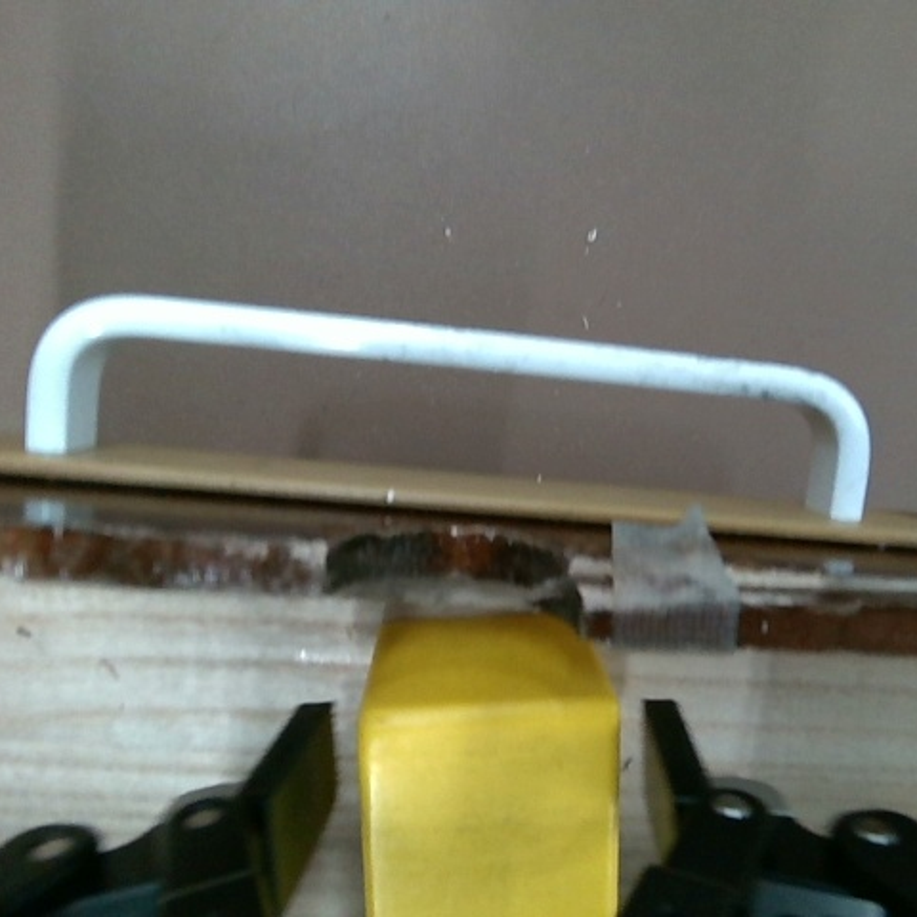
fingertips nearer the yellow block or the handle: the yellow block
